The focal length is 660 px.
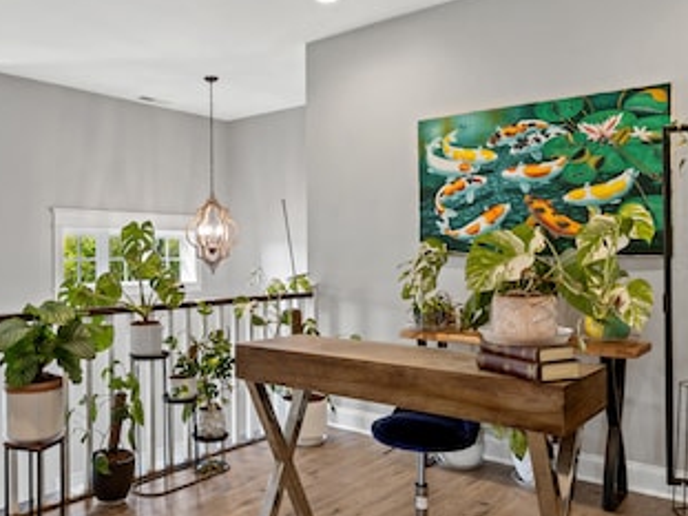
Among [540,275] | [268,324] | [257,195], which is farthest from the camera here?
[257,195]

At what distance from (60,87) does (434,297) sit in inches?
149

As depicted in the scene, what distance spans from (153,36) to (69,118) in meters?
1.61

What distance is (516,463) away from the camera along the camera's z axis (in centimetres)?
375

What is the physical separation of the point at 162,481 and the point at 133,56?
10.3ft

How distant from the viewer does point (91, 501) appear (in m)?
3.15

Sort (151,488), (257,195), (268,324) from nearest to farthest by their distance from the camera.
(151,488), (268,324), (257,195)

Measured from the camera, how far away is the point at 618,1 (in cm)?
374

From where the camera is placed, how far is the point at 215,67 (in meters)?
5.23

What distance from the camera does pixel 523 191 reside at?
395 centimetres

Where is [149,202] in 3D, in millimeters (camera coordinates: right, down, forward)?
(-1945, -550, 6287)

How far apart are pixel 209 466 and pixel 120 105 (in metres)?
3.78

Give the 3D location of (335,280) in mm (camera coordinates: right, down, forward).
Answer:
(-92, 155, 4667)

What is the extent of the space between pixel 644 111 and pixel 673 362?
1261 millimetres

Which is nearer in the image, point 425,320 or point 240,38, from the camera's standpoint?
point 425,320

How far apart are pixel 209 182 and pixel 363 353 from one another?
16.3ft

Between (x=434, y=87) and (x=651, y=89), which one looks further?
(x=434, y=87)

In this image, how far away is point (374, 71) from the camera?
4530 mm

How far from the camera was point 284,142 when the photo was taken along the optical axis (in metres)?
6.79

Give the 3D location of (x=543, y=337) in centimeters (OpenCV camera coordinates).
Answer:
(55, 23, 201)

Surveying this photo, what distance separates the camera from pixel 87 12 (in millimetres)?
3905

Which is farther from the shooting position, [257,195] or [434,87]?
[257,195]

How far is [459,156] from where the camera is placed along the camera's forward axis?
4173 mm
